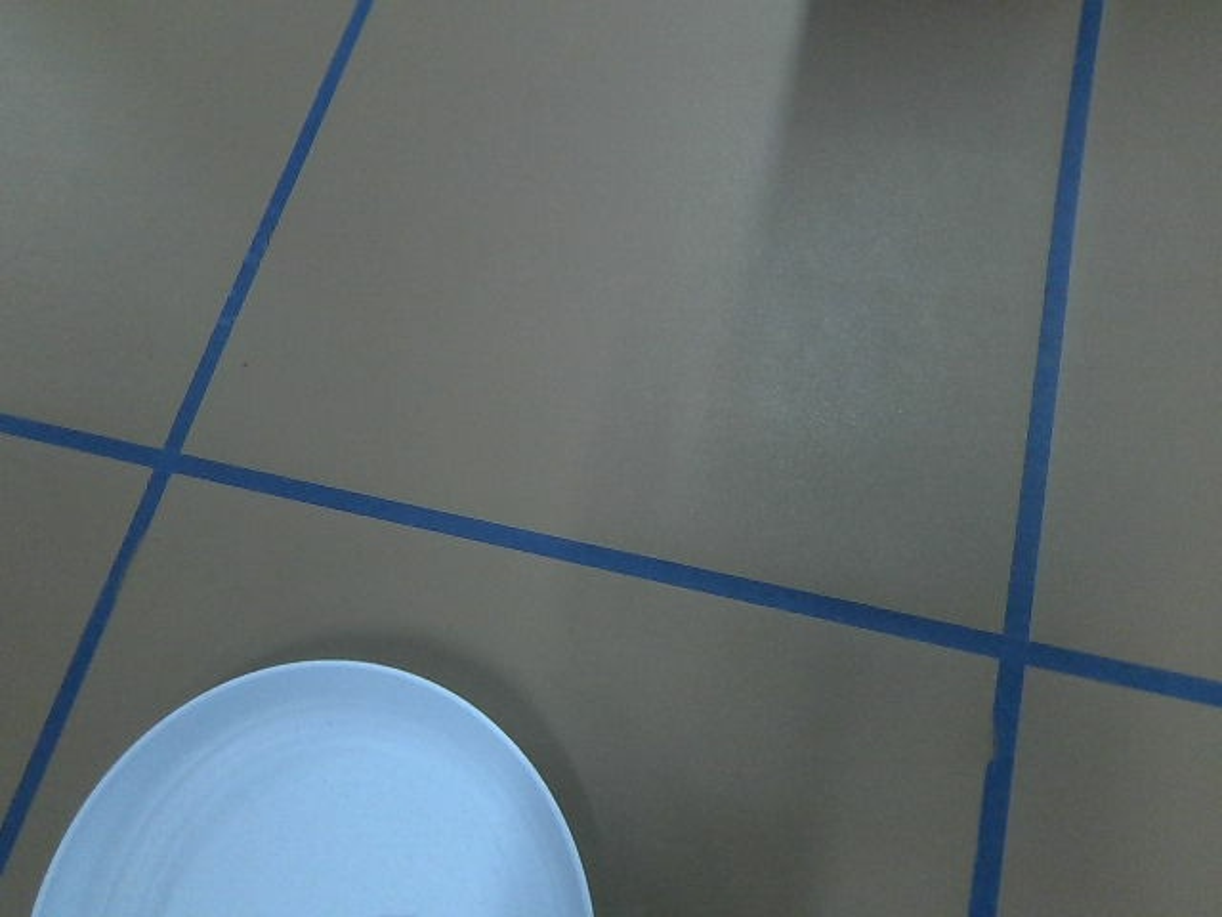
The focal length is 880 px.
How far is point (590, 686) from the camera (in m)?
0.38
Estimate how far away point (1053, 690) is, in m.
0.35
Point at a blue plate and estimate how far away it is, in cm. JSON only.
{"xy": [316, 805], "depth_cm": 37.1}
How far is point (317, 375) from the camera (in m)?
0.44
